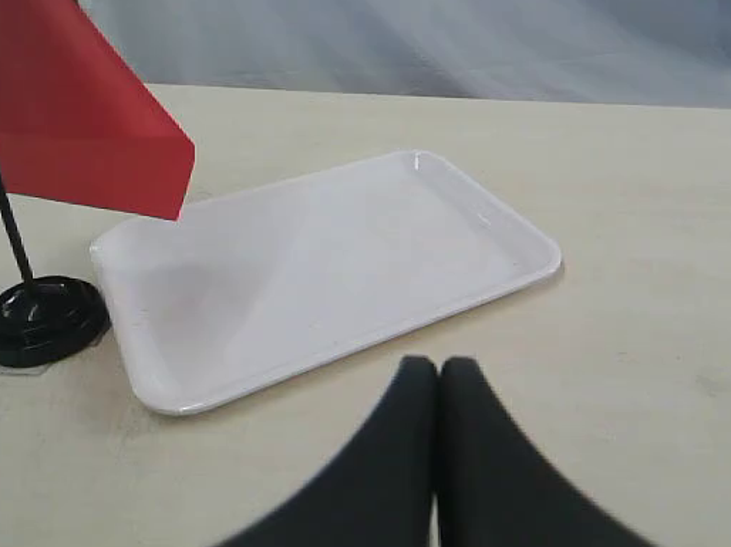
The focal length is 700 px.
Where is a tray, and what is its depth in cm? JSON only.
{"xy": [435, 247], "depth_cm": 46.8}
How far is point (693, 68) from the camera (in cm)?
117.6
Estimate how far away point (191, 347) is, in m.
0.390
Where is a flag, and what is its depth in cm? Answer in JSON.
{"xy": [67, 104], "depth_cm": 33.8}
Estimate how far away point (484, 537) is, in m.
0.066
